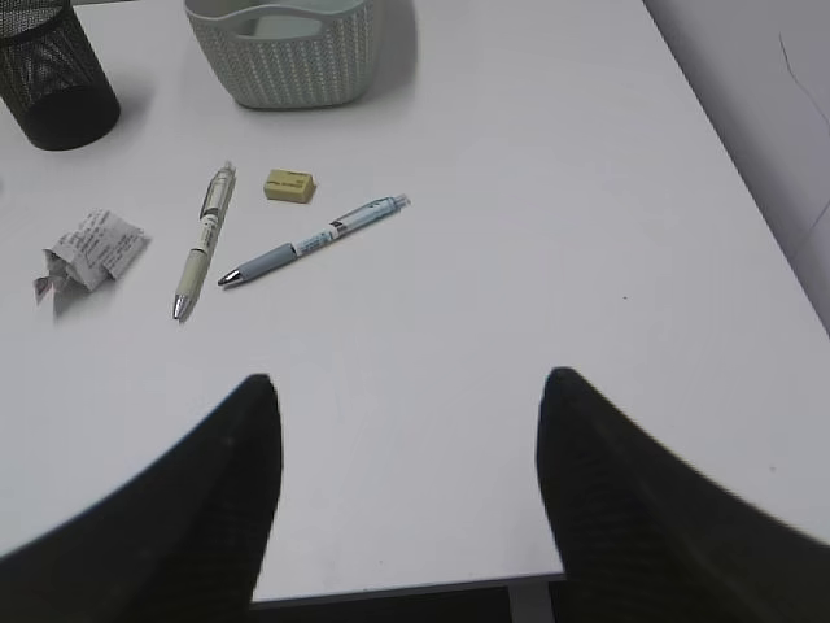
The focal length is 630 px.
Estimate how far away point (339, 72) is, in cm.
50.0
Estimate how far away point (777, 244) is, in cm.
42.2
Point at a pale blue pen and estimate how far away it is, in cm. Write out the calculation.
Location: (376, 210)
Edges: (220, 285), (406, 196)
Size in pixels = √((406 − 220)² + (285 − 196)²) = 206 px
True size ≈ 14.3 cm
Depth = focal length × true size ÷ size in pixels = 630 × 14.3 ÷ 206 = 43.7 cm
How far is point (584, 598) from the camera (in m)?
0.098
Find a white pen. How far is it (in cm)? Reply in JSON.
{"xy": [212, 217], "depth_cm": 45.0}
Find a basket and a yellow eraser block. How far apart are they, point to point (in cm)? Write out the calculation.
Basket: pixel (301, 52), depth ≈ 47.9 cm
Yellow eraser block: pixel (295, 187), depth ≈ 46.2 cm
Offset in the image plane ≈ 10.4 cm
Depth offset = 47.9 − 46.2 = 1.7 cm
Distance = √(offset in the image plane² + depth offset²) = √(10.4² + 1.7²) = 10.5 cm
